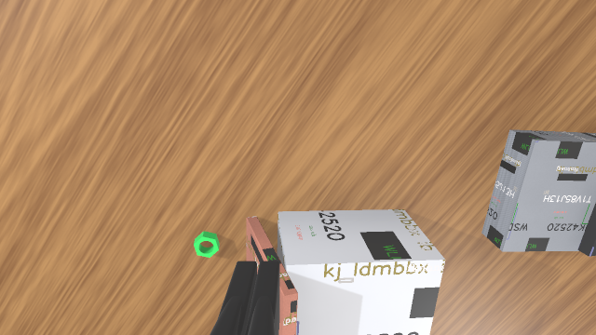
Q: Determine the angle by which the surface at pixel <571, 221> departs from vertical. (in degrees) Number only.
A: 90
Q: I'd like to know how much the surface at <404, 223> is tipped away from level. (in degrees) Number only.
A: 90
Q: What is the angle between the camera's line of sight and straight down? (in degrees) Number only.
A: 22
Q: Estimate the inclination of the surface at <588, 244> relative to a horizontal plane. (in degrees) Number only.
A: 79
